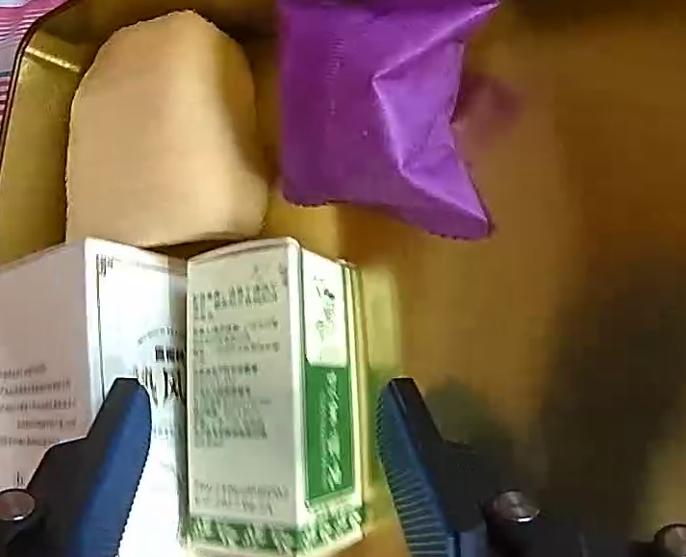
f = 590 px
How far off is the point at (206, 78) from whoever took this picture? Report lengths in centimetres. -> 14.2 centimetres or so.
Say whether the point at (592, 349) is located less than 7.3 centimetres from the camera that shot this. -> Nope
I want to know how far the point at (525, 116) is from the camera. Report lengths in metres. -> 0.133 metres, roughly.
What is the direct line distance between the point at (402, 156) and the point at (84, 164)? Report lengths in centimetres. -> Roughly 9.2 centimetres.
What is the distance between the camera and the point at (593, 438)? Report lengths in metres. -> Estimated at 0.121 metres.
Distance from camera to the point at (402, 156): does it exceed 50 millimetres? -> Yep
